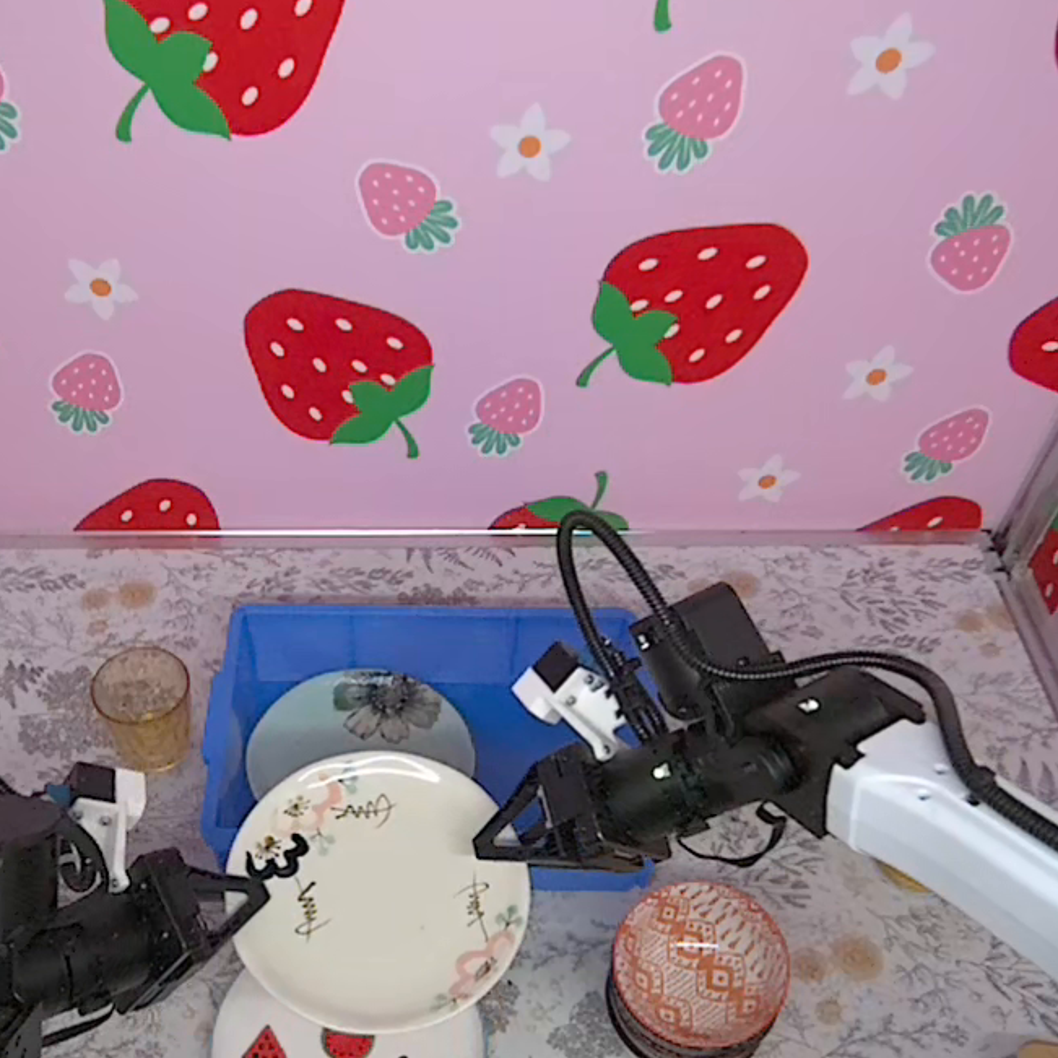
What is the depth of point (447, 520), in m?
1.272
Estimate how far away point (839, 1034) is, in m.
0.907
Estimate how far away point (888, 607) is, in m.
1.193
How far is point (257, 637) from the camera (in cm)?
107.5
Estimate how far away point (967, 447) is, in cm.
119.6
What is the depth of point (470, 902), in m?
0.782
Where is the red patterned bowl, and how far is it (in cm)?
(699, 966), 86.1 cm
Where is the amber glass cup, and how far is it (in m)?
(147, 711), 0.977 m
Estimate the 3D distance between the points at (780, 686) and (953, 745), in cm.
11.3
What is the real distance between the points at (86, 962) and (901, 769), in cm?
44.1
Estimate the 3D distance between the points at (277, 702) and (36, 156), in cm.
49.8
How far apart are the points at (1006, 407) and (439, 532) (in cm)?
57.2
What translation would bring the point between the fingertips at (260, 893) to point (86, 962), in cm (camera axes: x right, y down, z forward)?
-8.4, 1.5, -11.8
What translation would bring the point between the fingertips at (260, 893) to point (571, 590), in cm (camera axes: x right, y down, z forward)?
20.1, -19.8, -2.0
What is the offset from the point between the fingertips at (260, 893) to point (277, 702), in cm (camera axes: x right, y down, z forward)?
-1.8, -11.3, 29.7
